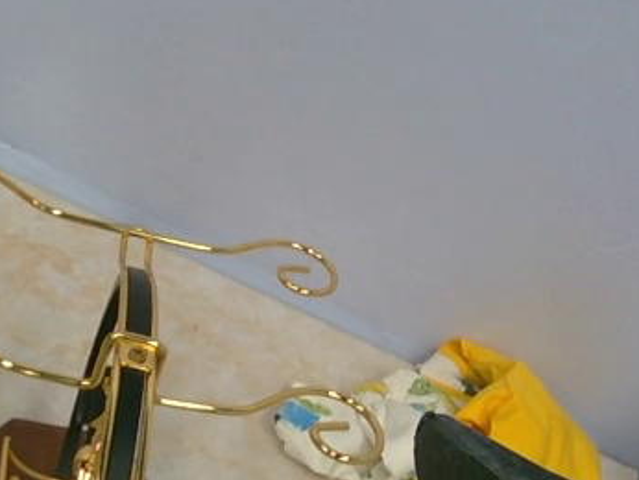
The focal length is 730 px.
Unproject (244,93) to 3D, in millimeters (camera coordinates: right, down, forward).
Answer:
(-69, -131, 670)

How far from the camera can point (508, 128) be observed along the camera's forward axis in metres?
0.639

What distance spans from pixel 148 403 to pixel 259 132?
1.451 feet

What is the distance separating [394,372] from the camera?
76.0 centimetres

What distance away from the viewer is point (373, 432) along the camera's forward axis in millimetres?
618

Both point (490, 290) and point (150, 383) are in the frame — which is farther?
point (490, 290)

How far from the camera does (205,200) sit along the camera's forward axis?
74.8 centimetres

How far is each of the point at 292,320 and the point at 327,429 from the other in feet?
0.523

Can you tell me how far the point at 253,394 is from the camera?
2.178ft

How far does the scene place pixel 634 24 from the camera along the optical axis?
0.576 m

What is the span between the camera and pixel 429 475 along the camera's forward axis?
140 millimetres

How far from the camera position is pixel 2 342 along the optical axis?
1.941 feet

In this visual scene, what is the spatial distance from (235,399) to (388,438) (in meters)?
0.141

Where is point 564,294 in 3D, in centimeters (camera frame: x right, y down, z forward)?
(23.0, 5.4, 72.4)

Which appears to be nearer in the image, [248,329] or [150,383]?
[150,383]

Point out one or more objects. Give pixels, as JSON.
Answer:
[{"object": "brown-based gold wire rack", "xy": [117, 412]}]

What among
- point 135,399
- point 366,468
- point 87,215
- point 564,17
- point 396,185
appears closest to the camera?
point 135,399

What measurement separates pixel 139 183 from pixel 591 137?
1.392ft
